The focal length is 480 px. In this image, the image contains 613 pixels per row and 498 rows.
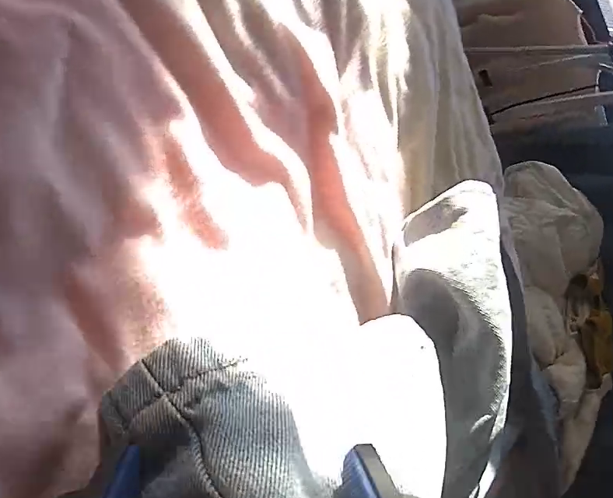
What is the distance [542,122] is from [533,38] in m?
0.250

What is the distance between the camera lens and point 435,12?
37.5cm

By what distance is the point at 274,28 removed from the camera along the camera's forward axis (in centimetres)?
19.7

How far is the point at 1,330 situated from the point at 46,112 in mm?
59

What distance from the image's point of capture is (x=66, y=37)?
0.116m

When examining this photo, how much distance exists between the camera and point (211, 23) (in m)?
0.168

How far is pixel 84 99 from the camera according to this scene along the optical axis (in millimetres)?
120

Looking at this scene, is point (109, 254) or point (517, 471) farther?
point (517, 471)

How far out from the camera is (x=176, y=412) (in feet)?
0.332

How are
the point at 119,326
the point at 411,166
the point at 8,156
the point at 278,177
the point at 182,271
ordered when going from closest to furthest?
the point at 8,156 < the point at 119,326 < the point at 182,271 < the point at 278,177 < the point at 411,166

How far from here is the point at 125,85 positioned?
0.133 meters

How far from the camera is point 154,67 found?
5.67 inches

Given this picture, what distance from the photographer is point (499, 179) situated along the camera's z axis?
0.475m

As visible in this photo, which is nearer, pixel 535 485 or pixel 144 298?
pixel 144 298

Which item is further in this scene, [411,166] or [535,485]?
[535,485]

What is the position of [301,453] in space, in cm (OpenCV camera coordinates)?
(0.0, 4.9, 10.8)

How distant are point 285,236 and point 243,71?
69 millimetres

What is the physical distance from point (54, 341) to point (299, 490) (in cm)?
7.2

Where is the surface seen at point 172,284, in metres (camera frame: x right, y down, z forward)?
(-0.041, 0.010, 0.141)

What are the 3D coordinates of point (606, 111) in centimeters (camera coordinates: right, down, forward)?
(91.5, -44.9, 119.9)

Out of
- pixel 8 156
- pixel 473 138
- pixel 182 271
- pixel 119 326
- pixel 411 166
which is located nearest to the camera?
pixel 8 156

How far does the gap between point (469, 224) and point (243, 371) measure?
171 millimetres
